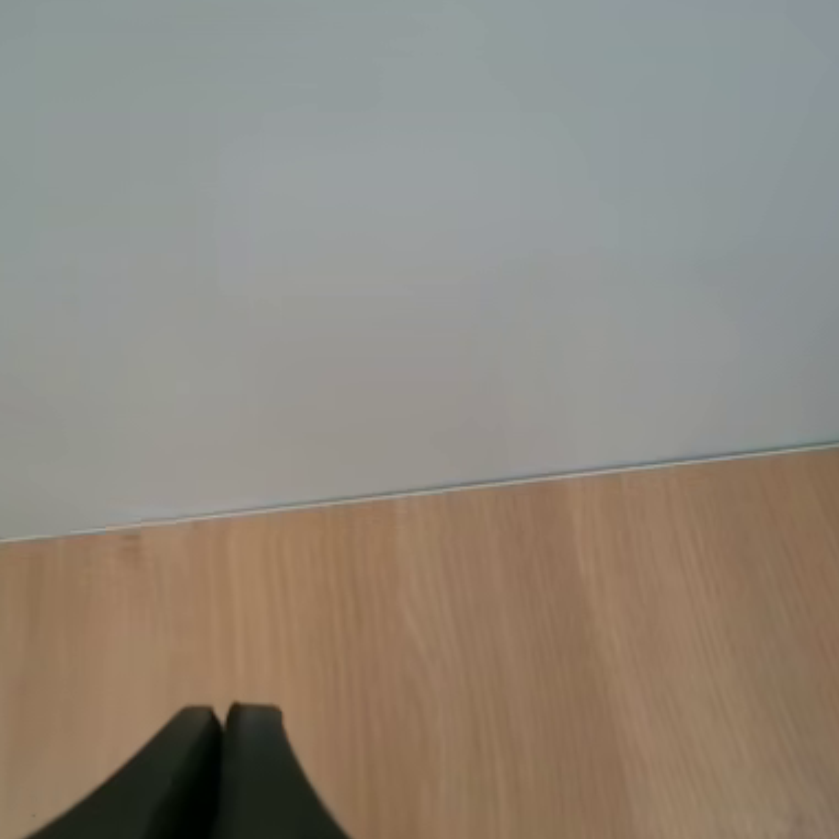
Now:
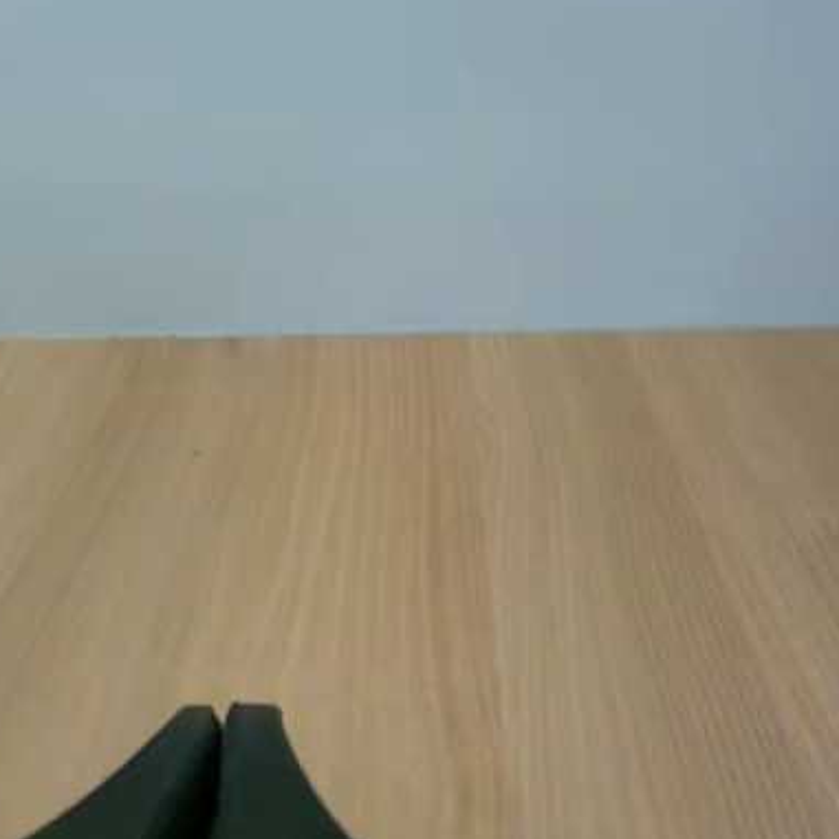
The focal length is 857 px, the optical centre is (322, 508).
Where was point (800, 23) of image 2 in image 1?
[773, 221]
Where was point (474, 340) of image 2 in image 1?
[399, 508]
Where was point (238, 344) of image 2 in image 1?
[140, 538]
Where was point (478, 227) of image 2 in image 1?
[388, 420]
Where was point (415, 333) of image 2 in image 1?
[332, 498]
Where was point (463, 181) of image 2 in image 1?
[363, 389]
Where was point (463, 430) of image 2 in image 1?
[396, 692]
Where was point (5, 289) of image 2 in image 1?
out of view
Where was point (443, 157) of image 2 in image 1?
[334, 374]
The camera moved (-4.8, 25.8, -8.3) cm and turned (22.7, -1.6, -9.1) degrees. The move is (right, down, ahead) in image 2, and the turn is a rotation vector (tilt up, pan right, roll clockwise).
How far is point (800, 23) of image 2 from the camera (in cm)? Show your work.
In image 1: (773, 221)
Lens distortion: too large to triangulate
Depth ≈ 37.1 cm
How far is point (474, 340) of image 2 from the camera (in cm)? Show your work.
In image 1: (399, 508)
Lens distortion: small
Corrected for the turn = (399, 508) rotated by (-22.7, 1.6, 9.1) degrees = (401, 882)
Parallax in y = 882 - 340 = 542 px
Pixels from centre = 882 - 508 = 374 px
Depth = (focal length * move down - pixels from centre * move ahead) / parallax = (857 * 25.8 - 374 * (-8.3)) / 542 = (22110.6 - (-3104.2)) / 542 = 25214.8 / 542 = 46.5 cm
